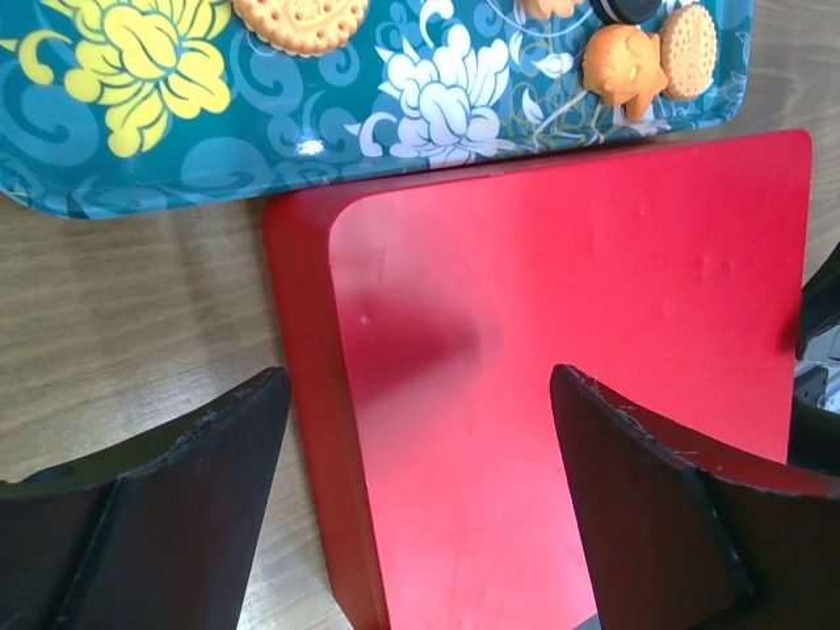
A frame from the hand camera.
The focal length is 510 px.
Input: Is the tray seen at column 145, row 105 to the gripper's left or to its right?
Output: Left.
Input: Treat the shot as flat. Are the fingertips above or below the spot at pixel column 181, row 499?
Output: Above.
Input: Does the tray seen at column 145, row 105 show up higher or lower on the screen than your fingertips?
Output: Higher.
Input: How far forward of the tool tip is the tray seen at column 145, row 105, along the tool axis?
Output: Around 68 millimetres.
